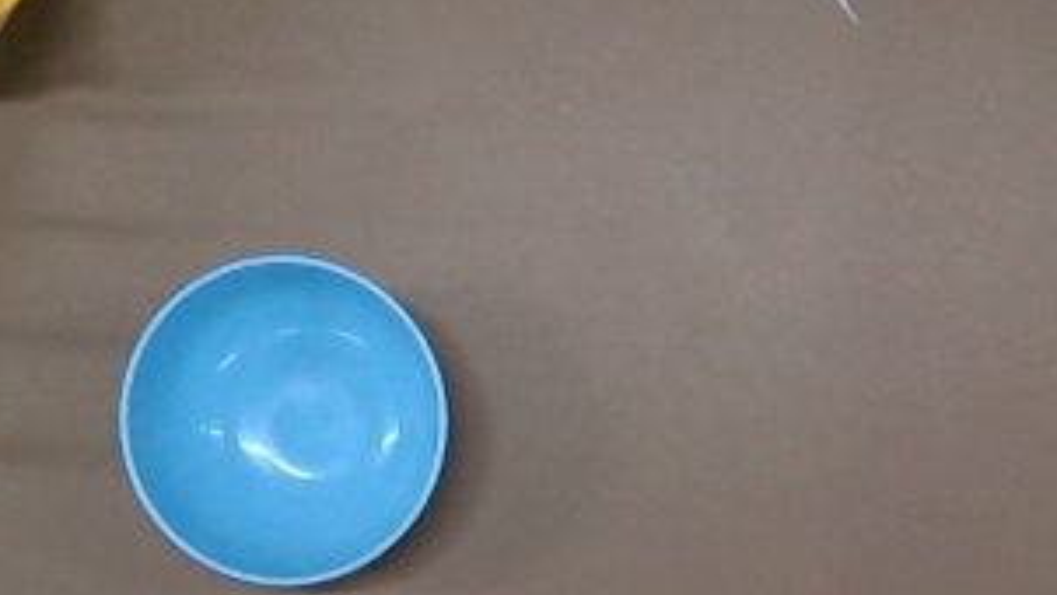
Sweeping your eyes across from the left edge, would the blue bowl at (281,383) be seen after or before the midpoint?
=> before
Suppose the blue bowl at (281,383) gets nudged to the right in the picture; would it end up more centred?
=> yes
